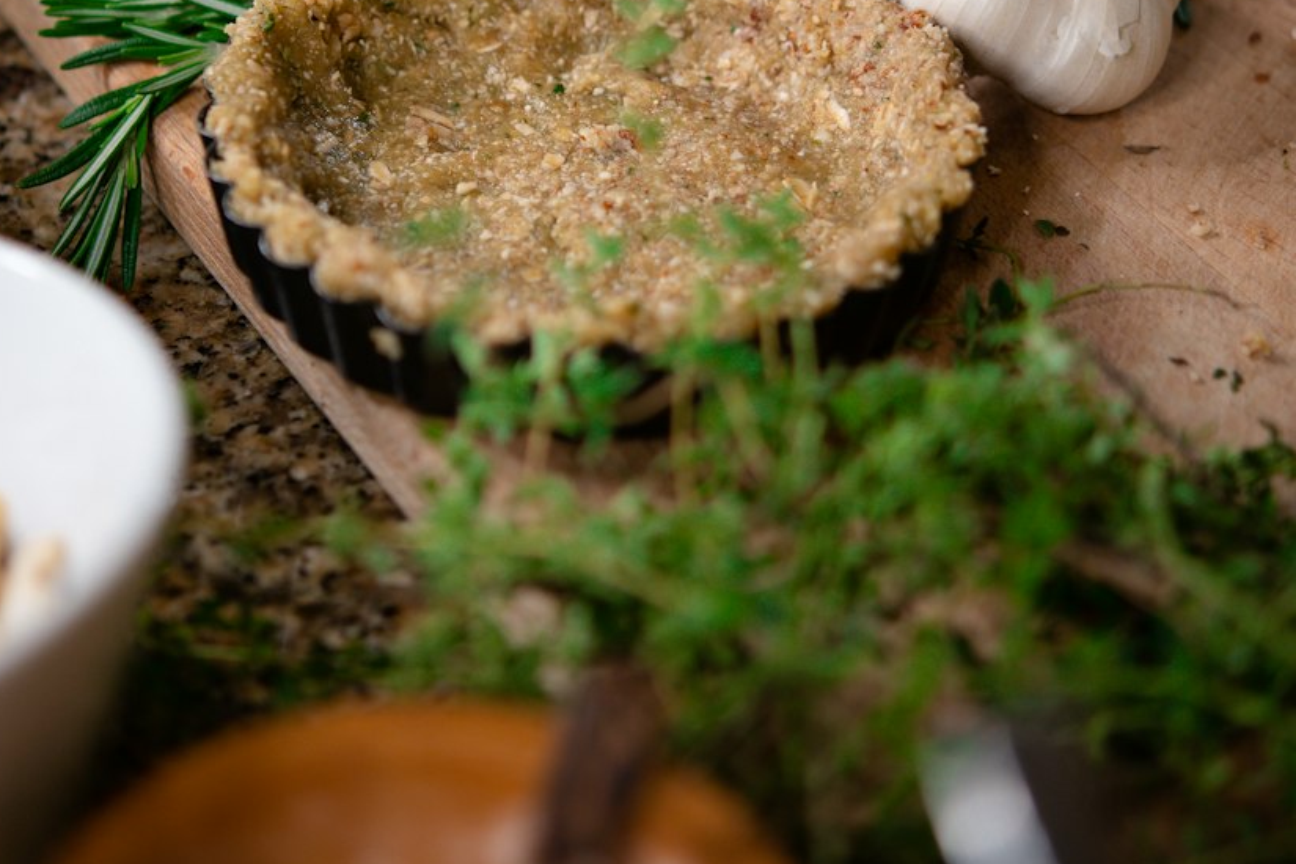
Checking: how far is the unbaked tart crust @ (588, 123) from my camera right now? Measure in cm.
51.6 cm.
